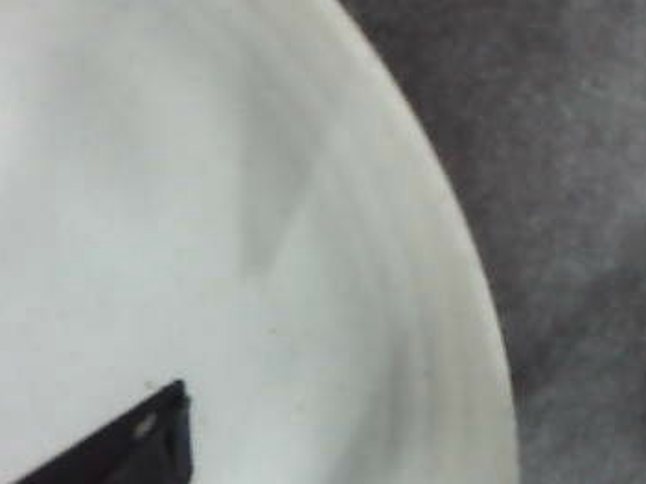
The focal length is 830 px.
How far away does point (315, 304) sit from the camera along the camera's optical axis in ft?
0.437

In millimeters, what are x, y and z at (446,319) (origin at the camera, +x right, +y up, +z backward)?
(17, -11, -117)

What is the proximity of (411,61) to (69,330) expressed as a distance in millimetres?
79

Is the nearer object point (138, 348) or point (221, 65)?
point (221, 65)

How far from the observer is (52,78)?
13.7 centimetres

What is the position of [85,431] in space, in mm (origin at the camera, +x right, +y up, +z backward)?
(-43, -35, -164)

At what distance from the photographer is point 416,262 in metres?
0.118

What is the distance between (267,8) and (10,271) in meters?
0.074

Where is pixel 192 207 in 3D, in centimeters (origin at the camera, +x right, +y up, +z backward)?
(-2.1, 0.6, -13.7)

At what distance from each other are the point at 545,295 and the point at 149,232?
65mm

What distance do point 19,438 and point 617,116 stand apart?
4.97 inches

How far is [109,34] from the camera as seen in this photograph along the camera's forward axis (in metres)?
0.130

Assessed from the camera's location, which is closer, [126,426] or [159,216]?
[126,426]

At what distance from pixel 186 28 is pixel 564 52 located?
54 millimetres

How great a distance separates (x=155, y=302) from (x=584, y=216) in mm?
73

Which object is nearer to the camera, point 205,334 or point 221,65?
point 221,65

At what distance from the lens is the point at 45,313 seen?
0.157 meters

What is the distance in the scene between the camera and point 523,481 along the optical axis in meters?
0.140

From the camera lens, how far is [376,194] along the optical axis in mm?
117

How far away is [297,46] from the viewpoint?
11.2cm

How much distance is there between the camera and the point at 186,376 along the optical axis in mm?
150
